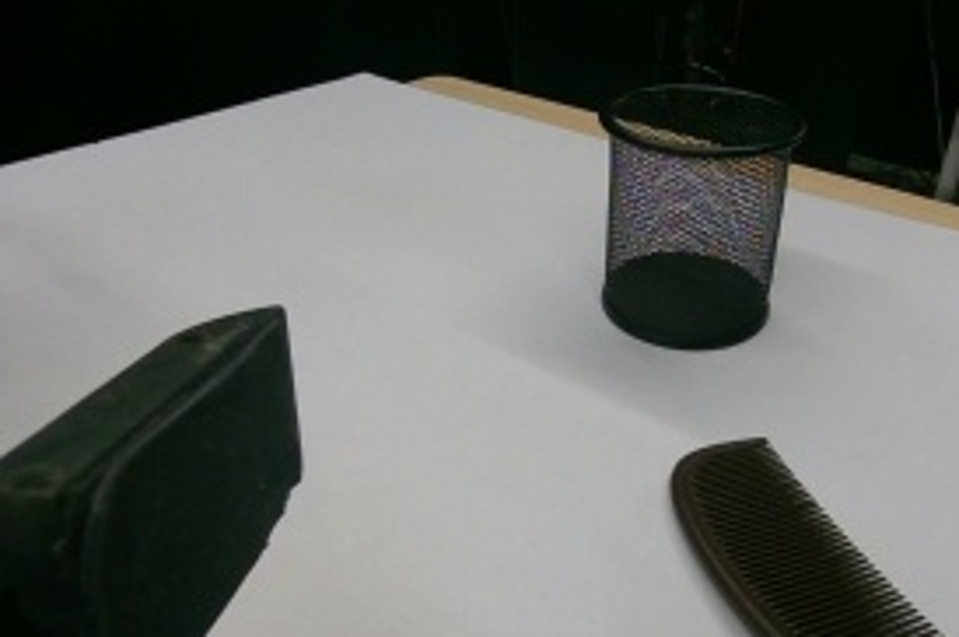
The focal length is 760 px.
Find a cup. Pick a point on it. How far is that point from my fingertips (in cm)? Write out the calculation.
Where the fingertips would meet: at (657, 326), depth ≈ 11.2 cm
Cup: at (729, 152), depth ≈ 29.9 cm
Ahead = object depth - fingertip depth = 29.9 - 11.2 = 18.7 cm
Right of the fingertips ≈ 4.3 cm
Down from the fingertips ≈ -5.8 cm
Straight-line distance = sqrt(ahead^2 + right^2 + down^2) = sqrt(18.7^2 + 4.3^2 + (-5.8)^2) = 20.0 cm
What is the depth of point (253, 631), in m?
0.223
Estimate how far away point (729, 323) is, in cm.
35.1
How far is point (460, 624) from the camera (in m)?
0.227
